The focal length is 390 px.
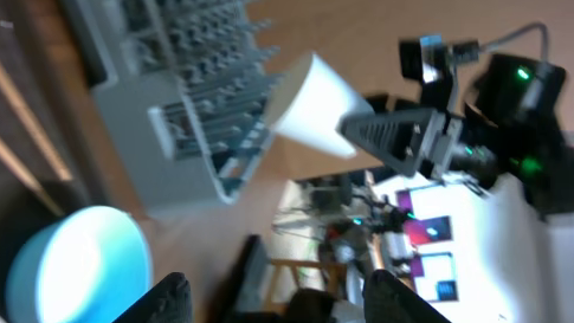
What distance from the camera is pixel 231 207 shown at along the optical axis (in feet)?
2.184

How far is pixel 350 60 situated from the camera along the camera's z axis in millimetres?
880

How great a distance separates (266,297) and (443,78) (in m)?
0.490

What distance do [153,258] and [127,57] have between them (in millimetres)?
228

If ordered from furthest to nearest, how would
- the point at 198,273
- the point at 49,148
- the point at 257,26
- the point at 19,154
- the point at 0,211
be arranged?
the point at 257,26, the point at 198,273, the point at 49,148, the point at 19,154, the point at 0,211

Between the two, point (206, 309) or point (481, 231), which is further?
point (481, 231)

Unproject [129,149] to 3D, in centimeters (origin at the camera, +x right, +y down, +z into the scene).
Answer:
(-17.1, -1.3, 41.1)

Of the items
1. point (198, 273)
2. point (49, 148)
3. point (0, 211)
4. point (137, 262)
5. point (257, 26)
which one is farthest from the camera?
point (257, 26)

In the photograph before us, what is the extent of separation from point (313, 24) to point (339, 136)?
590 mm

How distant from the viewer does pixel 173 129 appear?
1.320ft

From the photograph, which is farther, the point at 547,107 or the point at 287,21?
the point at 287,21

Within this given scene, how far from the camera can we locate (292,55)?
0.895 meters

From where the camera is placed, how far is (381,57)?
0.867 meters

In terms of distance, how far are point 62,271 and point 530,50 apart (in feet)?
3.040

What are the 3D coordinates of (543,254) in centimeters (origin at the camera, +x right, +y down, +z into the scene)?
(26.2, 9.5, 40.0)

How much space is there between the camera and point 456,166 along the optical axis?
370mm

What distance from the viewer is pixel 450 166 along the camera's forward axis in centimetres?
36.5

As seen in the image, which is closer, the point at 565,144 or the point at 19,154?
the point at 19,154

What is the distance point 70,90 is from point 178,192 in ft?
0.491

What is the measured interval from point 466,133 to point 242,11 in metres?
0.581

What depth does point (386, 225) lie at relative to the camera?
8.127 ft

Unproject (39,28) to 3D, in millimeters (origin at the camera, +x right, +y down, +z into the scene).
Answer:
(-227, -122, 339)

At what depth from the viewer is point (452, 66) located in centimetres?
35.8
